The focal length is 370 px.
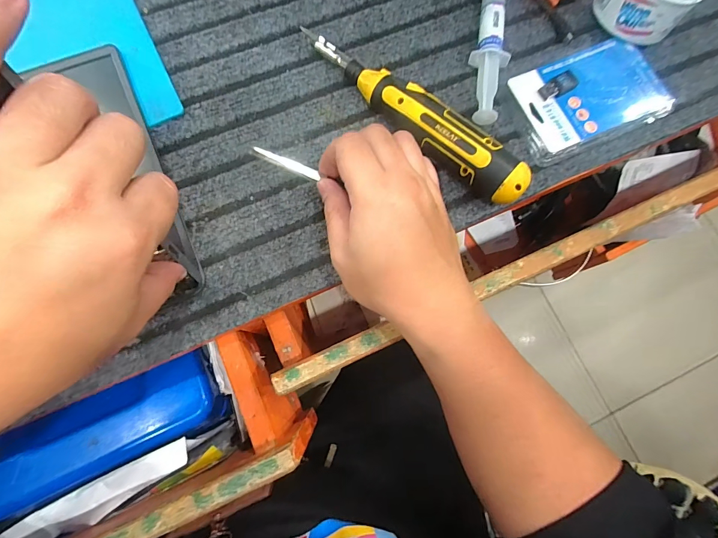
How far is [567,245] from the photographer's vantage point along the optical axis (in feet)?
1.00

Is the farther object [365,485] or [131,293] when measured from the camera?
[365,485]

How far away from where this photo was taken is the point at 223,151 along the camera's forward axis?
0.31 m

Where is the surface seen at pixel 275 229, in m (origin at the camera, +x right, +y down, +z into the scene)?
(-0.068, -0.032, 0.298)

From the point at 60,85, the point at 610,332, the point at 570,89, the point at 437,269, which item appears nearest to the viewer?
the point at 60,85

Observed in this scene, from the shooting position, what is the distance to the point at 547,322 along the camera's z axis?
1.04 meters

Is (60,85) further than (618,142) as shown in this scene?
No

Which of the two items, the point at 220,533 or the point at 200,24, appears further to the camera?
the point at 200,24

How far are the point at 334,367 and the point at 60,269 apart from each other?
0.18 meters

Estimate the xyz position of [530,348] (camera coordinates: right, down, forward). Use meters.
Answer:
(0.480, 0.222, 1.022)

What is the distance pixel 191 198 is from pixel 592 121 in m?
0.35

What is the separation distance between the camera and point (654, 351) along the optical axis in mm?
1124

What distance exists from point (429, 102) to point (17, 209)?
0.859 ft

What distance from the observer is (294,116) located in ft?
1.05

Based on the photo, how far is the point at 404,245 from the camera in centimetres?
23.1

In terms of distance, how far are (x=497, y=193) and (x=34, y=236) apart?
26.9 centimetres

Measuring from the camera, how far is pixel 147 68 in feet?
1.05

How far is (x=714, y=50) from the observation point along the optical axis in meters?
0.35

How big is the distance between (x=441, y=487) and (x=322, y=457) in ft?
0.48

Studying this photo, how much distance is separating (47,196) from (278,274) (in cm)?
16.6

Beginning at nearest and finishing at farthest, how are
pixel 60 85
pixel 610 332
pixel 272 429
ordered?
pixel 60 85, pixel 272 429, pixel 610 332

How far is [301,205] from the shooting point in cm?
30.3

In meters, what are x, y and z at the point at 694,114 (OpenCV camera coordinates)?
(0.305, -0.141, 0.333)
